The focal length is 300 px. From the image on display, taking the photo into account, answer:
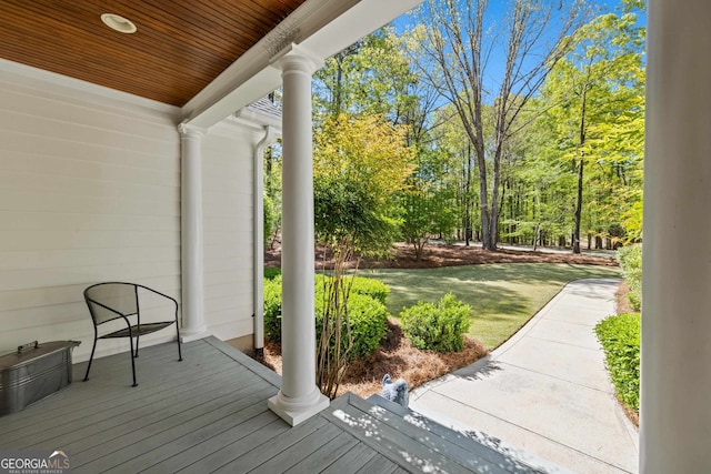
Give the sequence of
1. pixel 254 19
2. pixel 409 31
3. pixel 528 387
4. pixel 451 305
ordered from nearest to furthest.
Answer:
pixel 254 19, pixel 528 387, pixel 451 305, pixel 409 31

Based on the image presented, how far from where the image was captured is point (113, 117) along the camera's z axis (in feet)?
9.47

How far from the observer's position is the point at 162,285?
10.5 feet

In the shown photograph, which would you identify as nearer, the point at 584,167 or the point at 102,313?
the point at 102,313

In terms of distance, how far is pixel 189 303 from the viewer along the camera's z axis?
327 cm

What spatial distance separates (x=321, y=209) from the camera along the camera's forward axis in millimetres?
4270

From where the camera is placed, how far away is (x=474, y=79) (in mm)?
10453

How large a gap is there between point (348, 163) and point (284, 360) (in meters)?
4.61

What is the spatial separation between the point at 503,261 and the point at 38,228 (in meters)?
11.6

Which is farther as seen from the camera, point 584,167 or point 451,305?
point 584,167

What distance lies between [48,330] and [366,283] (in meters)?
3.82

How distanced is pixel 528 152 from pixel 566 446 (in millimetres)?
12226

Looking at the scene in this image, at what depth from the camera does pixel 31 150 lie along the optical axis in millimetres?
2504

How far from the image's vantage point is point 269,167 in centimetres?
1030

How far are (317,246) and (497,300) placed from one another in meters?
4.43

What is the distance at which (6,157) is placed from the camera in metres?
2.41

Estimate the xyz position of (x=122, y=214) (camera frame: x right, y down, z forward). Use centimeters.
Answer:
(-232, -22, 295)

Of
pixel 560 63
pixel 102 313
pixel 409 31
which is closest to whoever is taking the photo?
pixel 102 313

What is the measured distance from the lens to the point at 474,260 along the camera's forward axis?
10922 millimetres

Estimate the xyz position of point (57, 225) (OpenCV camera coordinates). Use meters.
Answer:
(-2.63, -0.10, 2.62)

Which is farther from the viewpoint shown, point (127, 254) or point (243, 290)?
point (243, 290)

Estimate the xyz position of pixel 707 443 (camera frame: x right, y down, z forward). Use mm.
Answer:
(984, 578, 829)

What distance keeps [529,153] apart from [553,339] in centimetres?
984
